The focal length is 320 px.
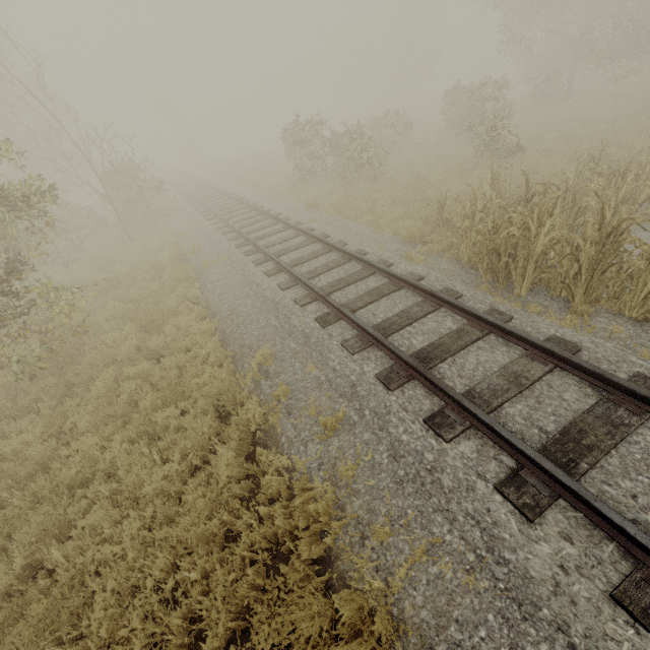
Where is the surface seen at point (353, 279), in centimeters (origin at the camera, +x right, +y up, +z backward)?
(66, 103, -743)

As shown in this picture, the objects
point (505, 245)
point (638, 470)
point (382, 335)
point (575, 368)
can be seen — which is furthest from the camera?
point (505, 245)

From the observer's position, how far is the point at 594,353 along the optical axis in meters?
4.43

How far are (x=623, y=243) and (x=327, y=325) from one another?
4710 mm

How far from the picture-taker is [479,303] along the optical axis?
586 cm

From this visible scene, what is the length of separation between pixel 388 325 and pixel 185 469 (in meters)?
3.97

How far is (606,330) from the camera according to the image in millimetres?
4922

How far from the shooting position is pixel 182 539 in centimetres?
381

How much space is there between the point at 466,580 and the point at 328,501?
58.0 inches

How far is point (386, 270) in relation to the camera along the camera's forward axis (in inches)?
280

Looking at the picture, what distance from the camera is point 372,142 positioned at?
620 inches

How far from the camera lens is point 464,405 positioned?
393 centimetres

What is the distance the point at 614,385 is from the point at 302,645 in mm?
4319

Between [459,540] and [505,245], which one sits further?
[505,245]

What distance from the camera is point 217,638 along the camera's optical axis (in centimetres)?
319

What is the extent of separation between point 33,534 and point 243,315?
15.9ft

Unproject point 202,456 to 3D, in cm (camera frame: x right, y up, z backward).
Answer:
(-192, -207, -511)

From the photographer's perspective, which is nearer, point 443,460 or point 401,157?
point 443,460

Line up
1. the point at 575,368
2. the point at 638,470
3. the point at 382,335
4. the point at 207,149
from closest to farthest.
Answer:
the point at 638,470
the point at 575,368
the point at 382,335
the point at 207,149

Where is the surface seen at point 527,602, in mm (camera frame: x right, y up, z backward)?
(1674, -2295, -2686)

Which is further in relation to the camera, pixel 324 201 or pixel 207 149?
pixel 207 149

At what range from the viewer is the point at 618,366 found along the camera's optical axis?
421cm
